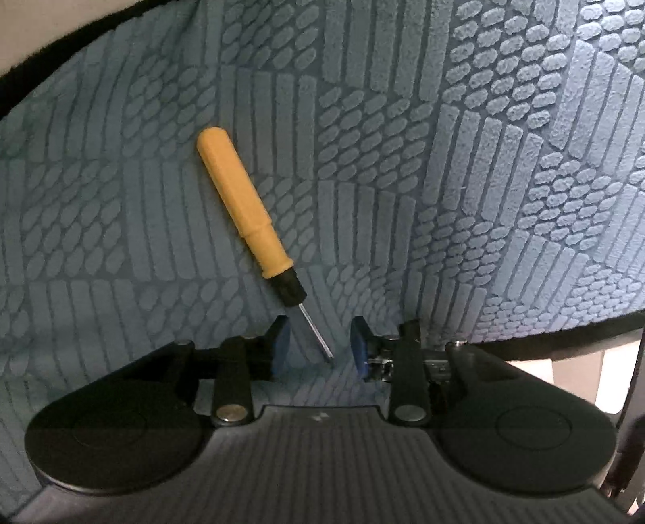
Judging by depth only, is point (x=520, y=354) nearer to the viewer than the blue textured fabric near (x=443, y=181)?
=> No
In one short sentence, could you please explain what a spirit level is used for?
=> A spirit level is used to check whether a surface is perfectly horizontal or vertical.
Which lies at a shorter distance from the camera: point (x=303, y=356) or point (x=208, y=324)? Answer in a sentence.
=> Of point (x=303, y=356) and point (x=208, y=324), the lower depth value goes to point (x=208, y=324).
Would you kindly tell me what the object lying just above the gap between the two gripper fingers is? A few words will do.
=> A screwdriver
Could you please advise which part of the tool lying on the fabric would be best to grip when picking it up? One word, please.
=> Handle
How far from point (x=303, y=356) is the blue textured fabric near (x=443, y=181)? Answer in a sentence.
=> The vector from the blue textured fabric near (x=443, y=181) to point (x=303, y=356) has a length of 0.132 m.
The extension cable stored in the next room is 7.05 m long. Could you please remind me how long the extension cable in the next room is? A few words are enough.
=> 7.05 m long
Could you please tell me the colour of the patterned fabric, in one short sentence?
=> The patterned fabric is greyish blue.
What is the Euclidean distance between point (x=364, y=152) and the yellow-handled screwdriver near (x=250, y=219)? Tell me briefly.
=> Point (x=364, y=152) and the yellow-handled screwdriver near (x=250, y=219) are 0.073 m apart.
